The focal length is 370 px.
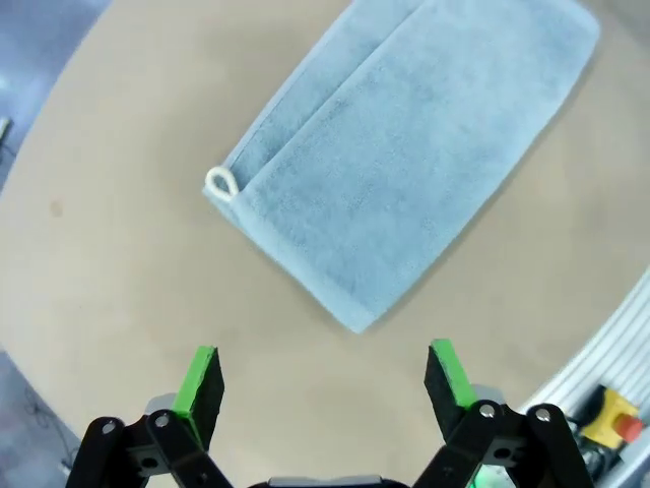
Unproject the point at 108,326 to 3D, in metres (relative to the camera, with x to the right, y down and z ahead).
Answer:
(-0.229, 0.081, 0.338)

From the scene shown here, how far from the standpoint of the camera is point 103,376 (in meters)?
0.352

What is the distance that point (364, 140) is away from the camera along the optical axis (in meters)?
0.283

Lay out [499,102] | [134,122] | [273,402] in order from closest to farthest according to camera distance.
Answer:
[499,102]
[134,122]
[273,402]

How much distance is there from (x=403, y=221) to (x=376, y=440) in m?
0.216

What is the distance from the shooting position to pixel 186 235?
0.311 m

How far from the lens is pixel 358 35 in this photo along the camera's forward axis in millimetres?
267

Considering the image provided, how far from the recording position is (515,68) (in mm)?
258

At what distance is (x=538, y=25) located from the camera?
0.247 metres

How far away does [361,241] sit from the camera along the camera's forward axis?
0.298 meters

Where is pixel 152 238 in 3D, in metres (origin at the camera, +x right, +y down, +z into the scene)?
(-0.158, -0.011, 0.315)

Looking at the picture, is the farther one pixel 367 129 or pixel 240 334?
pixel 240 334

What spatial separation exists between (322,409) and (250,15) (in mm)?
365

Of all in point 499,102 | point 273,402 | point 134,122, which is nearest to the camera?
point 499,102

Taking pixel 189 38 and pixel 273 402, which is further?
pixel 273 402

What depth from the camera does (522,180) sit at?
0.276 m

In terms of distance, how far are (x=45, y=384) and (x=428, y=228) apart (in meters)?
0.506

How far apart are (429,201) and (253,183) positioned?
0.472ft

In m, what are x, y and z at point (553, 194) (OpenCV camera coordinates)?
(0.198, -0.048, 0.275)

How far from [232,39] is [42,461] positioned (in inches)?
103.86

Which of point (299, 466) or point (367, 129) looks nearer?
point (367, 129)

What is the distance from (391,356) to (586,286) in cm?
19.9

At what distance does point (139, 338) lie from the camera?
1.103 feet
